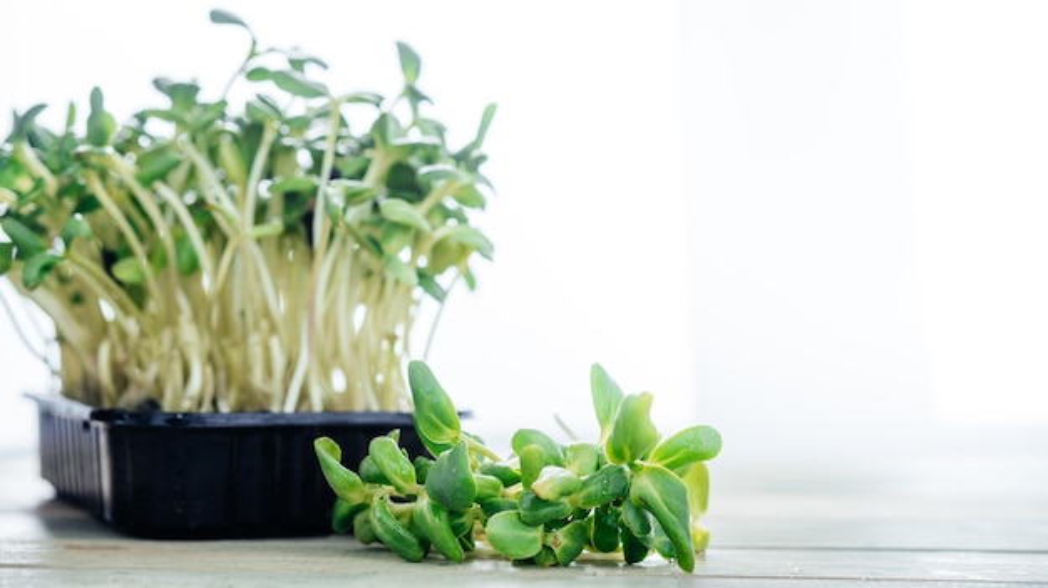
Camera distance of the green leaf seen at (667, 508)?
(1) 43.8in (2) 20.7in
(2) 20.7in
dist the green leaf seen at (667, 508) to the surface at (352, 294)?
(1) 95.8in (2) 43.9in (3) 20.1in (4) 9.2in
(4) 9.2in
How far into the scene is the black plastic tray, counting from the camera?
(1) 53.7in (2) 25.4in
(2) 25.4in
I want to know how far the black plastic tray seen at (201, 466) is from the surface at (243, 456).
0.6in
